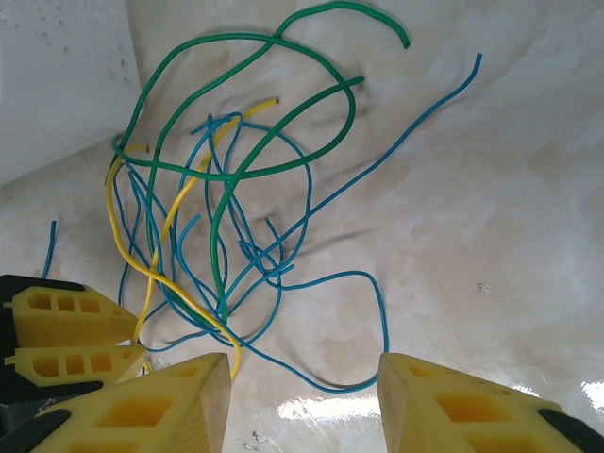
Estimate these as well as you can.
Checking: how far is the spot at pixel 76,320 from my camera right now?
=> It's about 189 mm away.
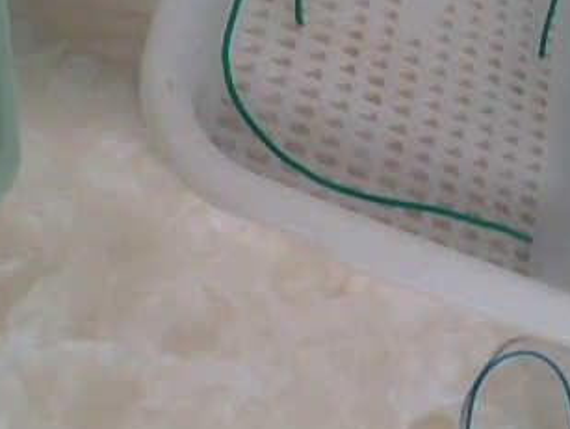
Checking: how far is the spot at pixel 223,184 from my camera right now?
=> It's about 196 mm away.
